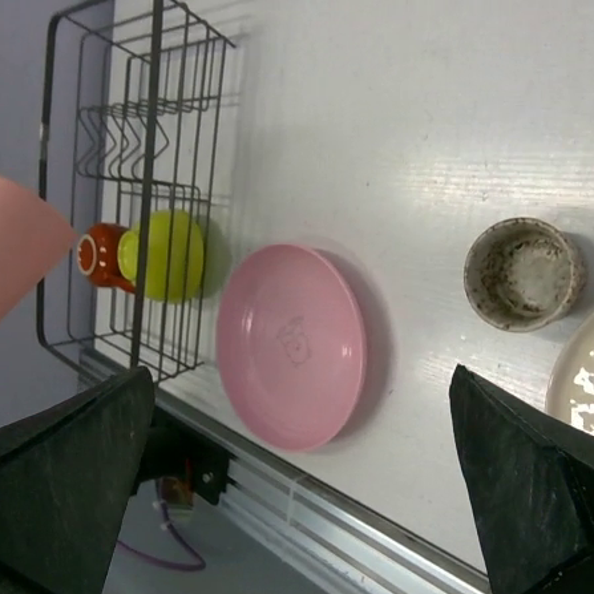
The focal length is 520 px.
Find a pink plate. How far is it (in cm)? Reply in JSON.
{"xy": [290, 339], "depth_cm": 51.9}
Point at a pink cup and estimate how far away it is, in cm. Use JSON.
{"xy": [4, 239], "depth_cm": 40.0}
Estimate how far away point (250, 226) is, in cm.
55.8
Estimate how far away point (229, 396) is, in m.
0.556
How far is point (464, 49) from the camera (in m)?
0.388
